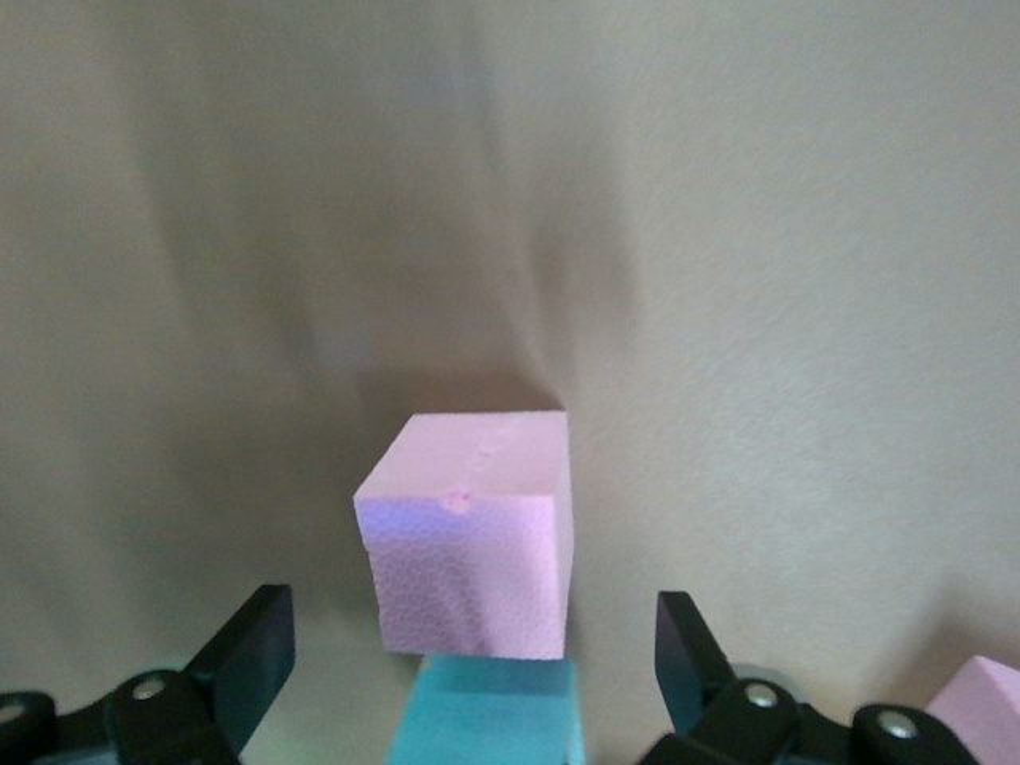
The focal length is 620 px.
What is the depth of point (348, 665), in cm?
28.5
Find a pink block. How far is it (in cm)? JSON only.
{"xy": [466, 521], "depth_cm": 16.9}
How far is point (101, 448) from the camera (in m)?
0.261
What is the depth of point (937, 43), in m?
0.174
